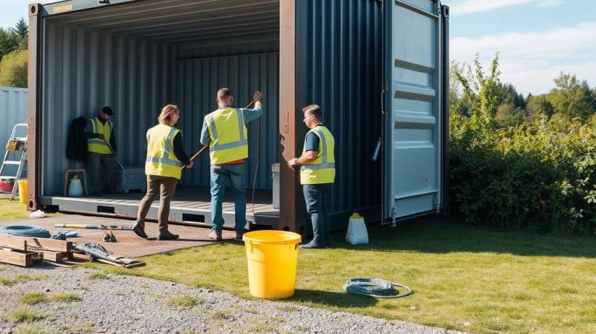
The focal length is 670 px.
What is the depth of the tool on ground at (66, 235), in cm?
772.1
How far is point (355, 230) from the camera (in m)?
7.84
